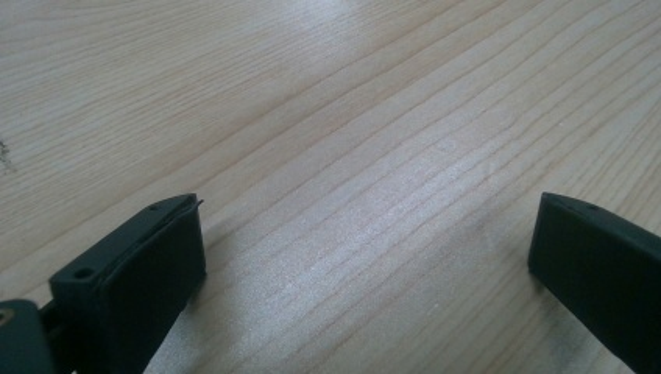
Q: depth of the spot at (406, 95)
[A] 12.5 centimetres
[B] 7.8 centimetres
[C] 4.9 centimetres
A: [A]
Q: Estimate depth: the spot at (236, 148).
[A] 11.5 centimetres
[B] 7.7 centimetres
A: [A]
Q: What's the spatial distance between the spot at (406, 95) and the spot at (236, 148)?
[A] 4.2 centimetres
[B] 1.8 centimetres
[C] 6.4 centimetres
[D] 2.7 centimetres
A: [C]
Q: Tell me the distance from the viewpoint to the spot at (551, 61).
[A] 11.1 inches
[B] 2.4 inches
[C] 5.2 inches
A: [C]
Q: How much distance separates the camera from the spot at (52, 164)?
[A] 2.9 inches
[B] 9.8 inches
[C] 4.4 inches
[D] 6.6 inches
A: [C]
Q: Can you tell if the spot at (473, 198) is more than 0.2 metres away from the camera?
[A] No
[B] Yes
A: [A]
